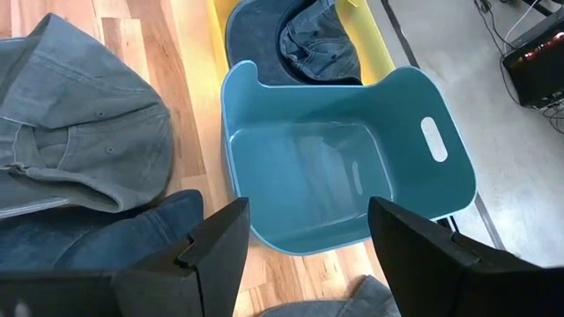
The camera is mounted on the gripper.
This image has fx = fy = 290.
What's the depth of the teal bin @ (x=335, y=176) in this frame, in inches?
15.6

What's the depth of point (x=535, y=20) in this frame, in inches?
107.9

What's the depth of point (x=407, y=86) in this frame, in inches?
14.4

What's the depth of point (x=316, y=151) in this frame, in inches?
15.8

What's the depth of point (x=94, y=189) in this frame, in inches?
9.7

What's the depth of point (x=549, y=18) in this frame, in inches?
89.8

